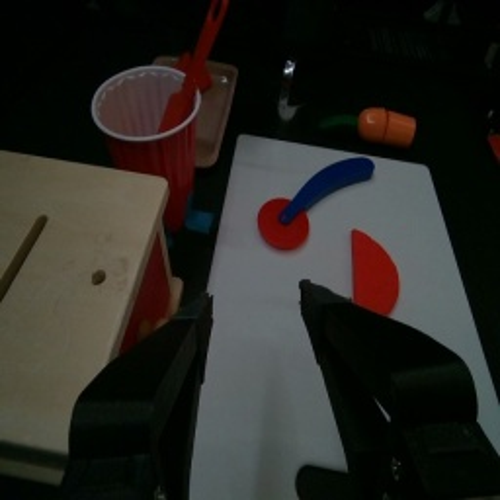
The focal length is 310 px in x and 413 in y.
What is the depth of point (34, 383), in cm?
15.7
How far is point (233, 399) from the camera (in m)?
0.266
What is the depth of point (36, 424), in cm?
14.8
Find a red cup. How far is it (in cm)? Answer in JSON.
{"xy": [129, 106], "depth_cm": 32.1}
